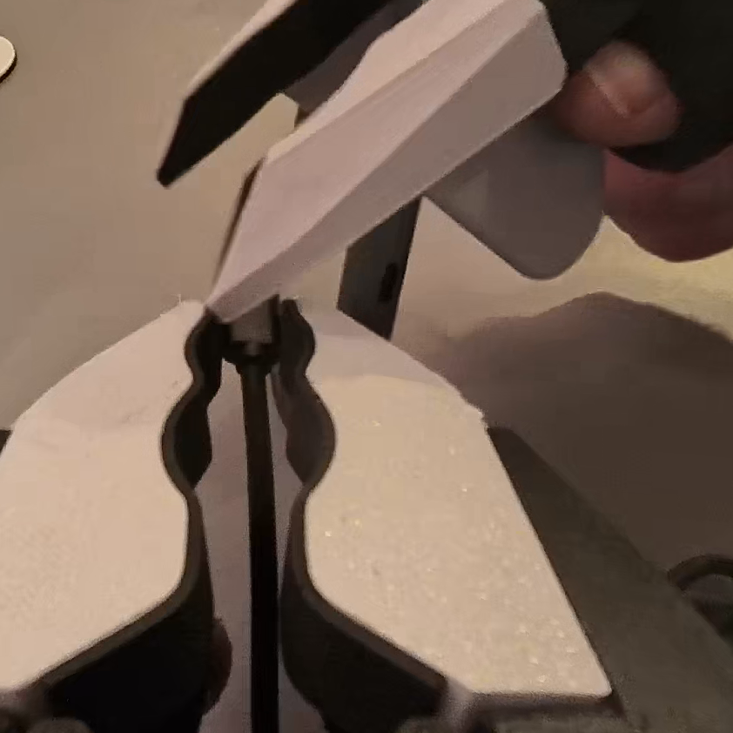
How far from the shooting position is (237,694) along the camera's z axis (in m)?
0.165

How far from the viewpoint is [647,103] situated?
123 millimetres

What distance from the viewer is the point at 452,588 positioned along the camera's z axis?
0.245 feet

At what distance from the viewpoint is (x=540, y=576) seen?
78mm

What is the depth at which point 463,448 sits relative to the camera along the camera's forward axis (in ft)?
0.307

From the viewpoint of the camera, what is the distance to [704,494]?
19.8cm

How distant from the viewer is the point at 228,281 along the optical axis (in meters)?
0.114

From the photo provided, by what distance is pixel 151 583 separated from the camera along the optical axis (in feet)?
0.229

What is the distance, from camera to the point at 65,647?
0.062 meters
